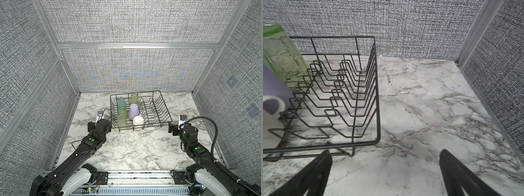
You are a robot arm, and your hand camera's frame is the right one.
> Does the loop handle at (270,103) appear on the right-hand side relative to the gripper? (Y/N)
N.
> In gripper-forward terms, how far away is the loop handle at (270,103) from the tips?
13.1cm.
